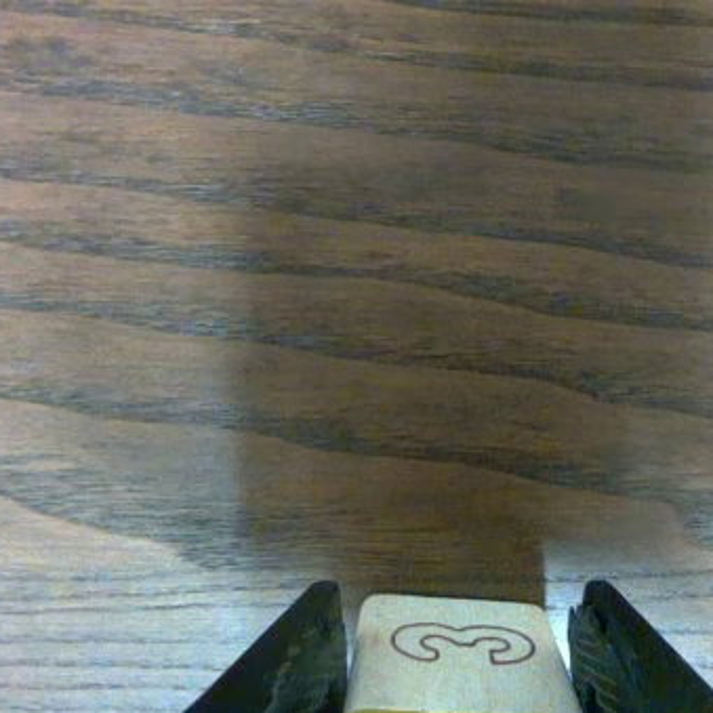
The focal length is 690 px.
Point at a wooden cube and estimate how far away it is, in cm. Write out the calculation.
Pixel: (459, 680)
Edge pixels: (352, 676), (566, 676)
Span in pixels = 566 - 352 = 214 px
Actual span ~ 2.6 cm
Distance = focal length * actual span / span in pixels = 690 * 2.6 / 214 = 8.4 cm
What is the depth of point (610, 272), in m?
0.104
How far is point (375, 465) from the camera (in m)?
0.107
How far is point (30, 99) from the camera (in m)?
0.099
